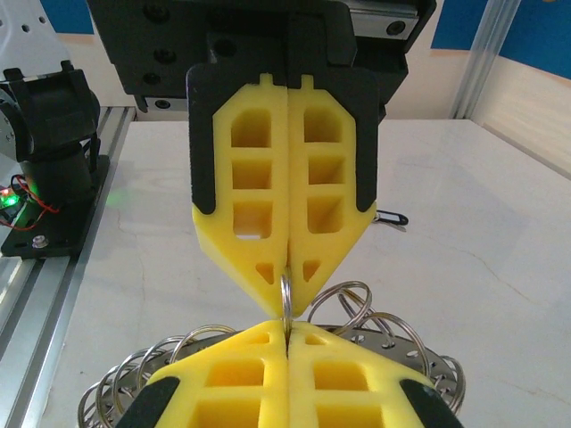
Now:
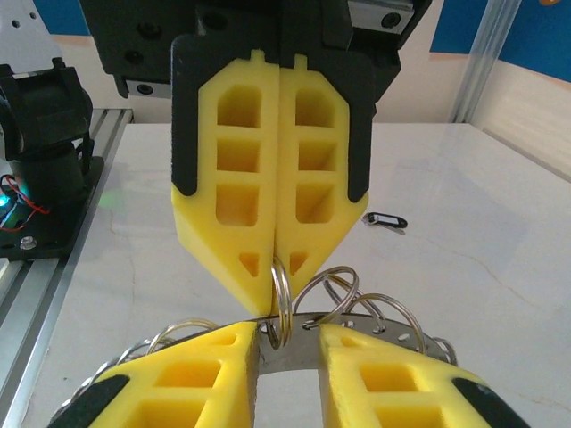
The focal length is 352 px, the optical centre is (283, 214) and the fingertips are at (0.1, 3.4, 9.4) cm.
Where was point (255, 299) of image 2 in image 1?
[272, 304]
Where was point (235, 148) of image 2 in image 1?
[248, 167]
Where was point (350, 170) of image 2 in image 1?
[357, 182]
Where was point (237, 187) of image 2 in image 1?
[252, 204]
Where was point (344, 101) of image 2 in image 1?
[350, 116]
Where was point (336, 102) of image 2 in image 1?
[343, 117]
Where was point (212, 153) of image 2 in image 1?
[228, 174]
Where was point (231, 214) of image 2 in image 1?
[247, 227]
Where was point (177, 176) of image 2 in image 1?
[197, 197]
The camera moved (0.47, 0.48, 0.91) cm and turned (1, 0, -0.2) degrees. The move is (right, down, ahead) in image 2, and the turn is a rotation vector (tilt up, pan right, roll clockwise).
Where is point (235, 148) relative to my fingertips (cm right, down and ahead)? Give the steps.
Same point in image 1: (248, 167)
Lens distortion: small
Corrected for the turn = (248, 167) rotated by (-1, 0, 0.2) degrees = (248, 173)
Parallax in y = 173 - 148 = 25 px
Pixels from centre = 173 - 214 = -41 px
Depth = (focal length * move down - pixels from centre * move ahead) / parallax = (352 * 0.48 - (-41) * 0.91) / 25 = (168.96 - (-37.31)) / 25 = 206.27 / 25 = 8.3 cm
Right of the camera = (x - centre x) * depth / focal length = (235 - 283) * 8.3 / 352 = -1.1 cm
Down from the camera = (y - centre y) * depth / focal length = (148 - 214) * 8.3 / 352 = -1.6 cm
From the fingertips = (right, down, depth) - fingertips = (-1.1, -1.6, 8.3) - (0.1, 3.4, 9.4) = (-1.2, -5.0, -1.1) cm
Would the fingertips close on that exact spot? no
